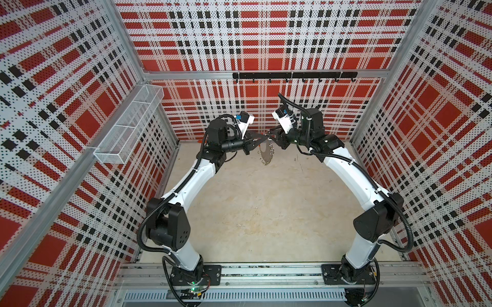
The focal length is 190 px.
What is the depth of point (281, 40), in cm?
82.4
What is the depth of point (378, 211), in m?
0.44
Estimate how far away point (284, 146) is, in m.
0.69
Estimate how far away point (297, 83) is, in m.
0.99
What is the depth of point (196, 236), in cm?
84.4
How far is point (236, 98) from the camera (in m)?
1.06
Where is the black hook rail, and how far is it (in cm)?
(337, 75), 90.4 cm
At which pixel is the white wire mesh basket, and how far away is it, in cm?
(116, 147), 69.8 cm
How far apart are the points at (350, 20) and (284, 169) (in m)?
0.75
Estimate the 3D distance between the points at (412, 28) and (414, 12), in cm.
5.4
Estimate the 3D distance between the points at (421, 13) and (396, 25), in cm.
7.9
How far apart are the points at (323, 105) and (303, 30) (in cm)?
43.5
